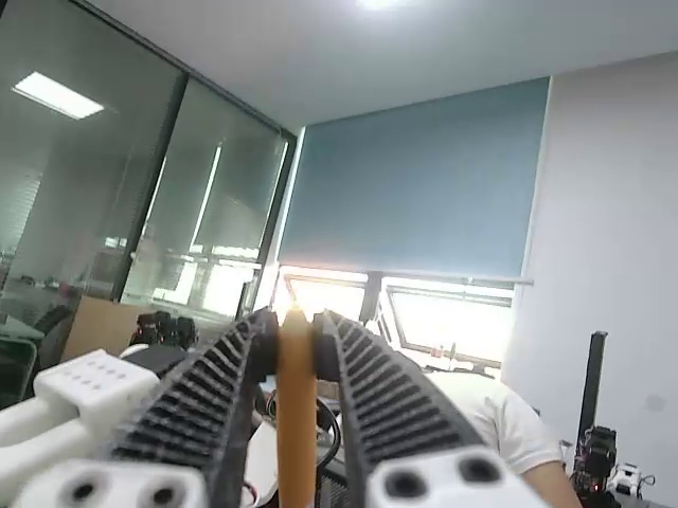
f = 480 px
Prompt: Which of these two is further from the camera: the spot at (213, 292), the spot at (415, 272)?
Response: The spot at (213, 292)

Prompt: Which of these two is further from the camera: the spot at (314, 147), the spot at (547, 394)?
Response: The spot at (314, 147)

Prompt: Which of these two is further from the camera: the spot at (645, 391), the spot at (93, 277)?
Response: The spot at (93, 277)

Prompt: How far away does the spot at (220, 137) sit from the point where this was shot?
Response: 3.61 m

